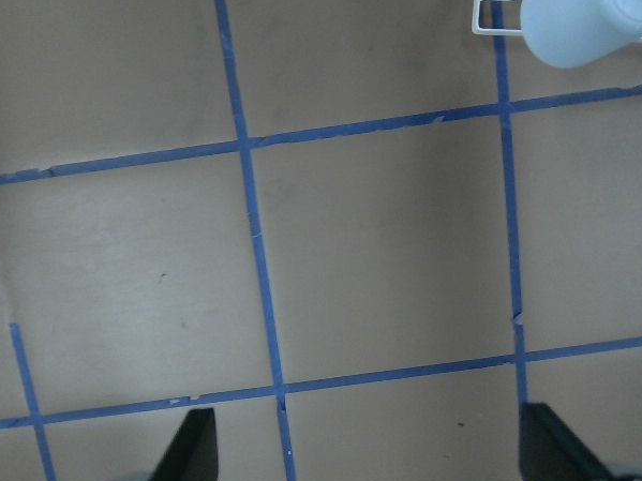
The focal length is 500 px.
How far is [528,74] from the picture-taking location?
0.44 metres

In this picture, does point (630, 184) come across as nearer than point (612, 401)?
Yes

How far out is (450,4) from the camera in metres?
0.43

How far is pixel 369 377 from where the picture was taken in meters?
0.49

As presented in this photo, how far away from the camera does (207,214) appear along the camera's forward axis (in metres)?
0.47

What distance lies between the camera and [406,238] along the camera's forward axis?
469mm

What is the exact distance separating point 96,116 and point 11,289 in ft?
0.61

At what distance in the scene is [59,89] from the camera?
1.472 ft

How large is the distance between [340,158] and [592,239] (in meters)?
0.25

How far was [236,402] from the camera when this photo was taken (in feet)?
1.63

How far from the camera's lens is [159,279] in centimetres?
47.7

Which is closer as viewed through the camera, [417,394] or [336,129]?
[336,129]

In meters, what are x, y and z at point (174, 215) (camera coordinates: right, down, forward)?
(-0.137, -0.023, 0.467)

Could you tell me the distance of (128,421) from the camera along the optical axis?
50.2cm

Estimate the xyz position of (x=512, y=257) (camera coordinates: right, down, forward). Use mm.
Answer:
(182, 16, 471)

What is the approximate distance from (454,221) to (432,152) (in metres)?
0.07

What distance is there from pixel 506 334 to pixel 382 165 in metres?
0.20

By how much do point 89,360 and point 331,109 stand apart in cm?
33.6

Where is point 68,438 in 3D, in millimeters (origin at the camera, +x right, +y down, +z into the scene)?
(-255, 200, 506)

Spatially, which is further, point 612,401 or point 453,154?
point 612,401

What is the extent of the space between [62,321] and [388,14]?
0.42m
